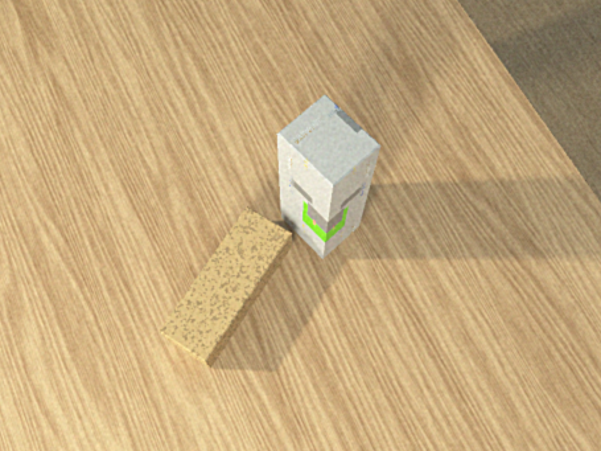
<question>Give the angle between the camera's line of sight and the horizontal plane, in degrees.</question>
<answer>70 deg</answer>
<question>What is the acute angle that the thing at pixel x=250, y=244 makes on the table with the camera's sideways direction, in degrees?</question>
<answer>58 deg</answer>
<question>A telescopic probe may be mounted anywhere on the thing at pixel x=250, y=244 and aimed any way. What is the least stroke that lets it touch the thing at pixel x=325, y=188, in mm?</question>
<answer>9 mm</answer>
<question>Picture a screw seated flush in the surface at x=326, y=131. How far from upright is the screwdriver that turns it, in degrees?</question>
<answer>0 deg</answer>
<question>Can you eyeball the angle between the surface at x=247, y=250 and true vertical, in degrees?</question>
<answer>90 deg</answer>
